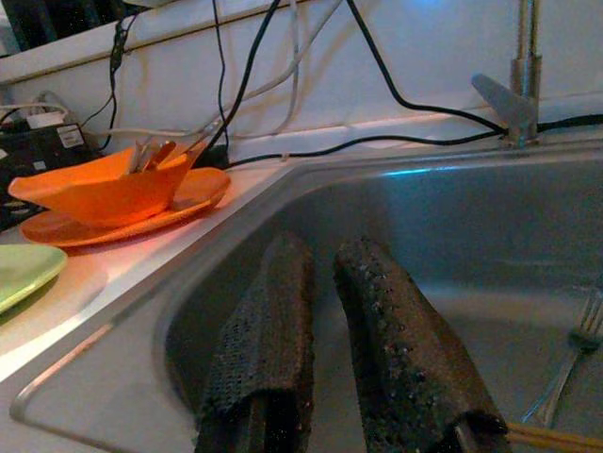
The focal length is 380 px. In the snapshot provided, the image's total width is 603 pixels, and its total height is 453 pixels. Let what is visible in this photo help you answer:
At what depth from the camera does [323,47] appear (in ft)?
1.545

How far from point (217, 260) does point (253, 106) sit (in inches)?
12.56

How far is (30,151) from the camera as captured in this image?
60.0 cm

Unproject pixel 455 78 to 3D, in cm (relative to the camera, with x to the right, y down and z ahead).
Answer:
(18.0, -16.6, 43.6)

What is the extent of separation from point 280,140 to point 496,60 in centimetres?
28.5

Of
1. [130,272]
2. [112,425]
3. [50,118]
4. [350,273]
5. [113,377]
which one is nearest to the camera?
[350,273]

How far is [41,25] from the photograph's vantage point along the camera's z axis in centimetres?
65.5

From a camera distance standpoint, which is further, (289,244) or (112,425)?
(112,425)

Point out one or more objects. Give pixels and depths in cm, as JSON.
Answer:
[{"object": "fork", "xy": [574, 343], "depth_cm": 36.1}]

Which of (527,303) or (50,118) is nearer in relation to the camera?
(527,303)

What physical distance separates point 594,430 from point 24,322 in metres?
0.421

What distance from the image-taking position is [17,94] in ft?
2.361

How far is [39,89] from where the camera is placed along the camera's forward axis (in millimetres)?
691

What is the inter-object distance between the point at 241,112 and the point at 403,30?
0.800ft

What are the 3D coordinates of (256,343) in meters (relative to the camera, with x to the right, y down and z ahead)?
(-0.007, 0.020, 0.061)

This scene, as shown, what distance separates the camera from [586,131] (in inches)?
15.37

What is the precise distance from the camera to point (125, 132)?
0.641m

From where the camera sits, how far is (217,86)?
0.539m
